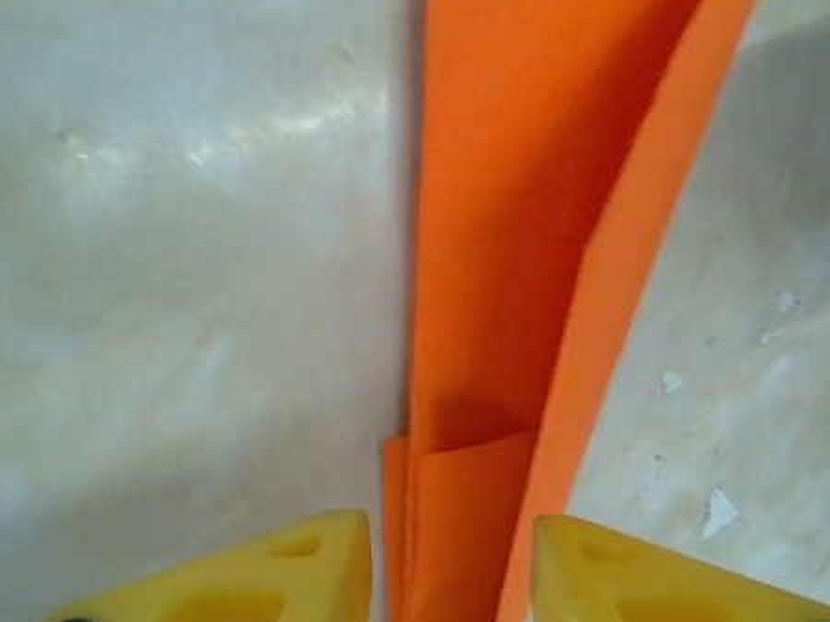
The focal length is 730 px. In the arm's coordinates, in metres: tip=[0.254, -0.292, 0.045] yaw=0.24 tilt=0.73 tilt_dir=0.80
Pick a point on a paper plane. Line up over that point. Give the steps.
Paper plane: at (552, 203)
Going straight down, the gripper lands at: (333, 477)
Offset right in the image ≈ 0.043 m
Offset up in the image ≈ 0.045 m
Image right, in the arm's axes = (cos(yaw), sin(yaw)) = (cos(0.24), sin(0.24)) = (0.971, 0.238)
Image up, in the arm's axes = (-sin(yaw), cos(yaw)) = (-0.238, 0.971)
Move = offset right * image right + offset up * image up = 0.043 * (0.971, 0.238) + 0.045 * (-0.238, 0.971) = (0.031, 0.054) m
New position = tip + move = (0.254, -0.292) + (0.031, 0.054) = (0.285, -0.238) m
Distance to move = sqrt(0.031^2 + 0.054^2) = 0.062 m
Already lined up (within 0.02 m)? 0.062 >= 0.02, so no
